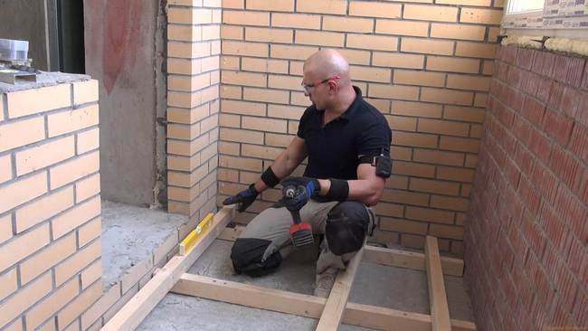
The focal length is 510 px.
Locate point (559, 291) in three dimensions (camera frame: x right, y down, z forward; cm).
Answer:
(80, 38, 153)

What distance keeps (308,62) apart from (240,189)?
3.57 feet

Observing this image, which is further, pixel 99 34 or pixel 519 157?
pixel 99 34

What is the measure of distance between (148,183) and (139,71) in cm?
65

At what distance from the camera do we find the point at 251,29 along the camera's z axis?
310 cm

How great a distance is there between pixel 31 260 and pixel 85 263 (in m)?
0.34

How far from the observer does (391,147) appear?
10.2 ft

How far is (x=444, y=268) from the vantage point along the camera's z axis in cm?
306

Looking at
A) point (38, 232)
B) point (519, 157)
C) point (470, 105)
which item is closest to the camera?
point (38, 232)

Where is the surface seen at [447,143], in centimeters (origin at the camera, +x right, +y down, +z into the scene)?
(92, -13, 306)

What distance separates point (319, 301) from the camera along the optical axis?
247cm

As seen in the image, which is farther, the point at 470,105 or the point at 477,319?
the point at 470,105

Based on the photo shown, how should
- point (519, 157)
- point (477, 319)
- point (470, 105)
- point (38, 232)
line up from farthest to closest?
point (470, 105) > point (477, 319) > point (519, 157) > point (38, 232)

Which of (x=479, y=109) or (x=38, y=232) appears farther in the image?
(x=479, y=109)

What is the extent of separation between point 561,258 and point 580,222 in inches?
6.5

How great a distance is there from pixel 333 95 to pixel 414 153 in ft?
2.44

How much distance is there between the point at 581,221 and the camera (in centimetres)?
144

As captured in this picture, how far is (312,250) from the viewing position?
3066mm

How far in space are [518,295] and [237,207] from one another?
6.25 ft

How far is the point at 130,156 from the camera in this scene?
300 cm

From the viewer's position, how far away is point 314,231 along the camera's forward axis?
2803 mm

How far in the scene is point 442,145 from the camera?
3068mm

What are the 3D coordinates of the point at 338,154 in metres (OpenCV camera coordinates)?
(0.24, -0.06, 2.73)
